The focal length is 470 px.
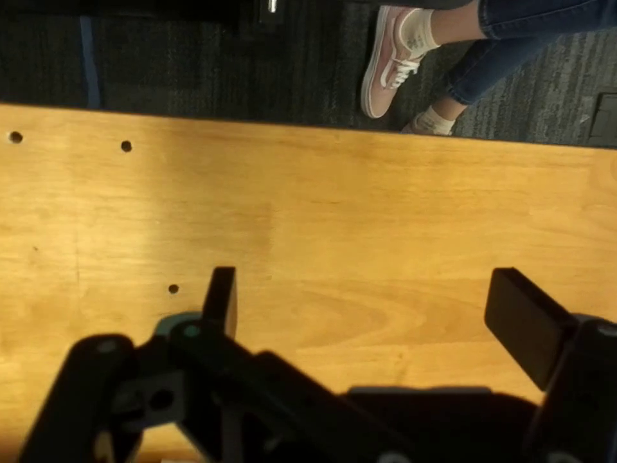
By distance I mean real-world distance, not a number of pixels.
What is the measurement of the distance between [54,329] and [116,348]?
1.149ft

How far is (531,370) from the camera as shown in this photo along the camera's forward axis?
13.8 cm

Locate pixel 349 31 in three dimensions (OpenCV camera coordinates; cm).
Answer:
(9.6, -47.1, 112.3)

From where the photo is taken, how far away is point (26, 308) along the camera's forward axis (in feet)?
1.264

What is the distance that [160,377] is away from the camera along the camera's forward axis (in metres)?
0.108

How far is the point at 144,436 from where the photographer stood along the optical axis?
0.455 m

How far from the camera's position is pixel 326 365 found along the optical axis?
490 millimetres

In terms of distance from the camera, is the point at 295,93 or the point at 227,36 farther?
the point at 295,93

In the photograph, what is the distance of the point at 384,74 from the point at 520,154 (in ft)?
2.255

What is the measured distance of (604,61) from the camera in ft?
4.456

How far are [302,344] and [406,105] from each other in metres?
0.905

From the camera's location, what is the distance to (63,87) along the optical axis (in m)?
0.983

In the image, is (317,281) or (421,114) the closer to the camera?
(317,281)

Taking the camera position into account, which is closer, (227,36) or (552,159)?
(552,159)

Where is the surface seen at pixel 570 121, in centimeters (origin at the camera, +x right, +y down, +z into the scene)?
(73.5, -30.9, 138.5)

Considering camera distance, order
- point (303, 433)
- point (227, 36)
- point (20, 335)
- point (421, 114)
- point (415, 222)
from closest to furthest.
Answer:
point (303, 433)
point (20, 335)
point (415, 222)
point (227, 36)
point (421, 114)

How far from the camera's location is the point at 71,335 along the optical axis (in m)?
0.404

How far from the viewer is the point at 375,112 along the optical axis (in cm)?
117.2

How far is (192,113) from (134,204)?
74.7 centimetres

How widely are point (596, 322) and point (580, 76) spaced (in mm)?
1468

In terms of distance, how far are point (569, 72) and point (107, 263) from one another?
1368 millimetres

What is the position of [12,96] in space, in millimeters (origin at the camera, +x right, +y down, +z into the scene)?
(-627, -287, 961)

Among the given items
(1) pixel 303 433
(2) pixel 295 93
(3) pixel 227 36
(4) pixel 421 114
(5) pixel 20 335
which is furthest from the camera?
(4) pixel 421 114
